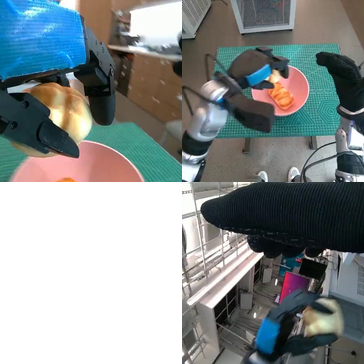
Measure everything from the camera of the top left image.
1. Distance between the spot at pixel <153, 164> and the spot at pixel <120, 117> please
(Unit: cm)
approximately 174.2 centimetres
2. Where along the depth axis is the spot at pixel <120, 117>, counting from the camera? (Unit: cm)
approximately 211.4 centimetres
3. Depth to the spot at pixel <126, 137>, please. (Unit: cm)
approximately 50.3 centimetres
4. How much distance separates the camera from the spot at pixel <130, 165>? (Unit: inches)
approximately 10.3 inches
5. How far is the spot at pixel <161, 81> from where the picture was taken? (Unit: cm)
approximately 204.0 centimetres
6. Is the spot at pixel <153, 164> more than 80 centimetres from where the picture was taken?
no
